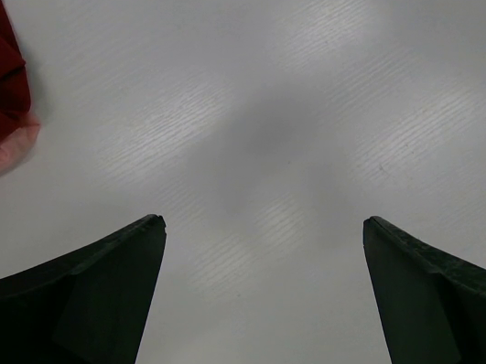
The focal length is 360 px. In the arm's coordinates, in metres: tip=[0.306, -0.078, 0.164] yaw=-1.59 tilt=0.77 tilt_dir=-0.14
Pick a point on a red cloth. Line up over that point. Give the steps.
Red cloth: at (5, 89)
Going straight down, the gripper lands at: (249, 178)
Offset right in the picture ~ -0.167 m
Offset up in the picture ~ 0.069 m
Picture right, in the arm's axes = (cos(yaw), sin(yaw)) = (cos(-1.59), sin(-1.59)) = (-0.019, -1.000)
Picture up, in the arm's axes = (-sin(yaw), cos(yaw)) = (1.000, -0.019)
Move = offset right * picture right + offset up * picture up = -0.167 * (-0.019, -1.000) + 0.069 * (1.000, -0.019) = (0.072, 0.166) m
Target = tip + move = (0.306, -0.078) + (0.072, 0.166) = (0.378, 0.088) m
Distance to move = sqrt(0.072**2 + 0.166**2) = 0.181 m
Lined up to begin with (within 0.02 m)? 0.181 >= 0.02, so no
